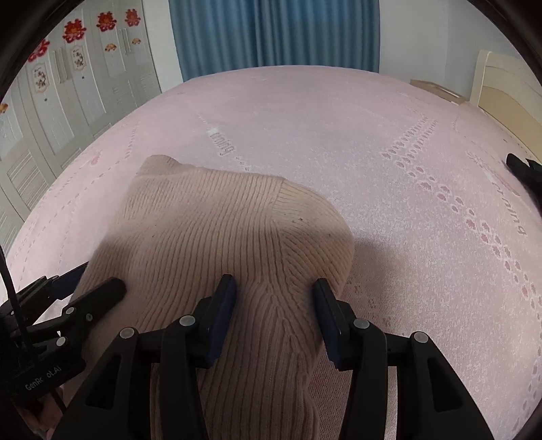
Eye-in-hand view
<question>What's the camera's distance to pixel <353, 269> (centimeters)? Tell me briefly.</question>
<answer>Pixel <353, 269> sits 15.6 centimeters from the camera.</answer>
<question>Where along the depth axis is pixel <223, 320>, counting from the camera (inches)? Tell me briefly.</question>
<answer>Pixel <223, 320> has a depth from the camera of 3.4 inches.</answer>
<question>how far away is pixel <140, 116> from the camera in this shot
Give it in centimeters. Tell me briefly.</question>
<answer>The range from the camera to pixel <140, 116> is 58.8 centimeters.</answer>
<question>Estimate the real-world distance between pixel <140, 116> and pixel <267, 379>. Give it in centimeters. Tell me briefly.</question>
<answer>From pixel <140, 116> to pixel <267, 379> it is 87.8 centimeters.</answer>
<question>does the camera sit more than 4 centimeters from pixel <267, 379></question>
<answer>yep</answer>
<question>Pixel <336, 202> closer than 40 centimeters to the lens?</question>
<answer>yep</answer>
